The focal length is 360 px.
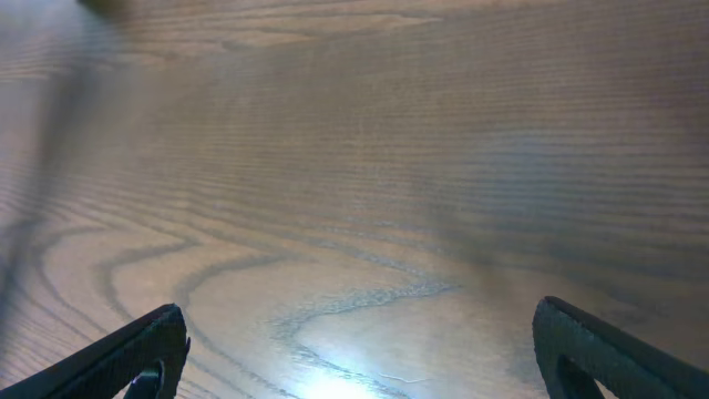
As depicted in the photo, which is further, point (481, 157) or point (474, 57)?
point (474, 57)

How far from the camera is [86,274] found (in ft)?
1.040

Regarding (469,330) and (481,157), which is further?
(481,157)

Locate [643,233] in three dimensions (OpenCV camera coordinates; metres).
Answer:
(0.138, 0.017, 0.168)

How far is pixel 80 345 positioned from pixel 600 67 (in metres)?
0.422

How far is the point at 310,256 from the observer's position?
0.767ft

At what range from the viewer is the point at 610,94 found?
19.1 centimetres

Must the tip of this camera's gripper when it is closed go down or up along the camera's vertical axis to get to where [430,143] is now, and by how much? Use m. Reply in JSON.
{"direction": "up", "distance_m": 0.069}

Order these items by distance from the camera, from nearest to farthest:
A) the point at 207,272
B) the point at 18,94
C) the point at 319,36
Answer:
1. the point at 207,272
2. the point at 319,36
3. the point at 18,94

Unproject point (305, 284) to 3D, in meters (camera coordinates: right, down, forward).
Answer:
(-0.029, 0.055, 0.229)

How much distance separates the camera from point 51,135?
417 millimetres

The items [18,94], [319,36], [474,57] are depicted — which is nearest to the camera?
[474,57]

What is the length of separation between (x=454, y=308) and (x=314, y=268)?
0.089 metres

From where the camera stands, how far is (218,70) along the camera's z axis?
33.1cm

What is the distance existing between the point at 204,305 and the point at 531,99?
0.832 ft

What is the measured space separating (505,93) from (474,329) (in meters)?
0.137

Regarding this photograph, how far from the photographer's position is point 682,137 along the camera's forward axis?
0.568ft

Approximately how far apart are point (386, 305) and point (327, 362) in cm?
4.9

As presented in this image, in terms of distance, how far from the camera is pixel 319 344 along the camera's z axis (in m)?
0.214

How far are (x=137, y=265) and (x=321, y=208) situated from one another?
17.3cm

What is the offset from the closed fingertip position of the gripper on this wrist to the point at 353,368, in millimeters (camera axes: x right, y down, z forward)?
(2, 61, 106)

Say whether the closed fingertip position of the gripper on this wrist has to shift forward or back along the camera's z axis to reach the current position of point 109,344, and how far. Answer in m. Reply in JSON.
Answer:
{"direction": "back", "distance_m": 0.021}

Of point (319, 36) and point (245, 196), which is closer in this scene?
point (245, 196)

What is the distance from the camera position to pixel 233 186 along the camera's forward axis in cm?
27.9

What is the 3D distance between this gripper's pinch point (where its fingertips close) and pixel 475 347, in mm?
114

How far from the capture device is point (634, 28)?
197mm

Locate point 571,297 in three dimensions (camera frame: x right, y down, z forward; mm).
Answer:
(106, 48, 171)
